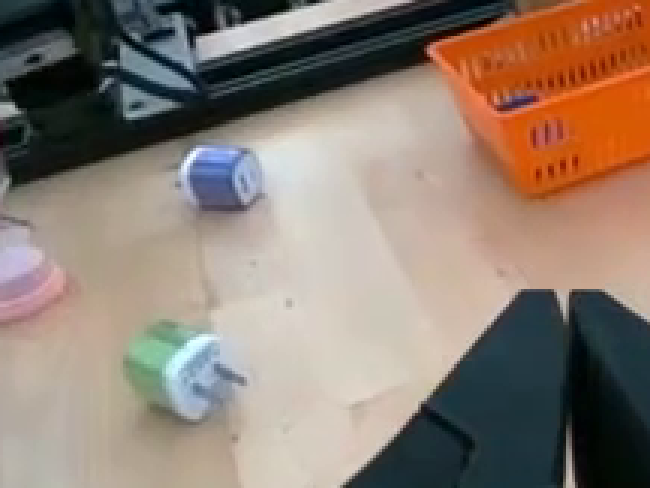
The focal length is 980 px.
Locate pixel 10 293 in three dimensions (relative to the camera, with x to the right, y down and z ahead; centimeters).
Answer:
(-15.2, 2.3, 51.2)

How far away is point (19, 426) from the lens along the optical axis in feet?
1.468

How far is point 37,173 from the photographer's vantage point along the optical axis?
2.154ft

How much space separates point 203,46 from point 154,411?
0.412 meters

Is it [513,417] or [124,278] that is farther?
[124,278]

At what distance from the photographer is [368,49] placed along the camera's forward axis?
67.3 cm

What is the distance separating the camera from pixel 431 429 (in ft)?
0.240

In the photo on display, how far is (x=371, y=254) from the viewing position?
49.0cm

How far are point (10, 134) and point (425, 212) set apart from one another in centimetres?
29.8

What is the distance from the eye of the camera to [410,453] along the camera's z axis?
0.069m

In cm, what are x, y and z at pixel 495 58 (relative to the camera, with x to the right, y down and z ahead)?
(10.1, -10.9, 56.5)

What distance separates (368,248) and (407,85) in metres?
0.187

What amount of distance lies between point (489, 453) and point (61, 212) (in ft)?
1.863

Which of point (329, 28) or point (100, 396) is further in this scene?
point (329, 28)

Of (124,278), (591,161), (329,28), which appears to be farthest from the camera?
(329,28)

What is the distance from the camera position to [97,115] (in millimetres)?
657

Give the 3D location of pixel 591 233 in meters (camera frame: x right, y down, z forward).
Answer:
(0.127, -0.005, 0.457)

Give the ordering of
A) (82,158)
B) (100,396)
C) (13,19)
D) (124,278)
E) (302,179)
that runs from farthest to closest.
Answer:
1. (82,158)
2. (302,179)
3. (124,278)
4. (100,396)
5. (13,19)

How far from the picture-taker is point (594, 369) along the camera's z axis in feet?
0.278

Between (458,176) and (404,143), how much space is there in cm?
6.0

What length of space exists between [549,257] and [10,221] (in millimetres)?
275

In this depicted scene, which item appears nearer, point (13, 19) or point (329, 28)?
point (13, 19)

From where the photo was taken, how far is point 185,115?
0.658 meters
